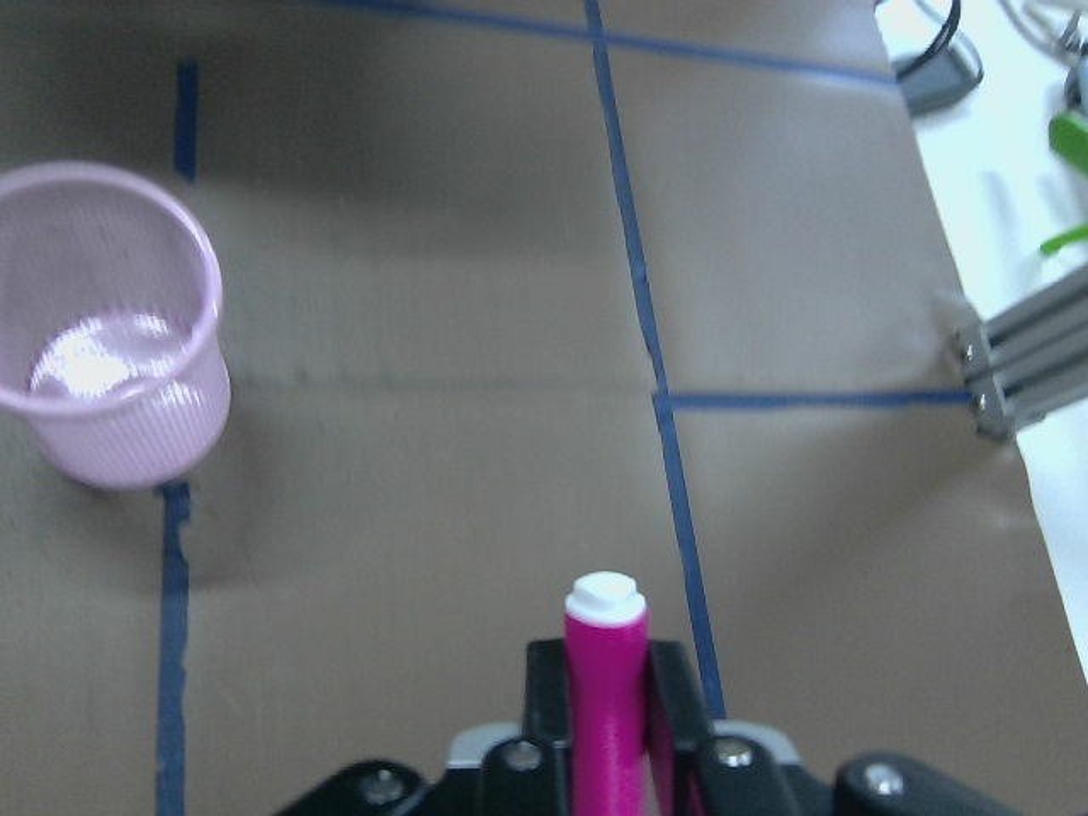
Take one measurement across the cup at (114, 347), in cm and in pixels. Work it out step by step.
Physical size ≈ 12.8 cm
Endpoints: (114, 169), (114, 488)
Apparent size = 488 − 169 = 319 px
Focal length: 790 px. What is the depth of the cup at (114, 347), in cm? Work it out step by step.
Depth = focal length × physical size / apparent size = 790 × 12.8 / 319 = 31.7 cm
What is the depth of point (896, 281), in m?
0.513
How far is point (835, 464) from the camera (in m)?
0.447
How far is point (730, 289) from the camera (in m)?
0.469
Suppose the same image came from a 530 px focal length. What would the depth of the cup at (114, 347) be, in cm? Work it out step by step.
Depth = focal length × physical size / apparent size = 530 × 12.8 / 319 = 21.3 cm
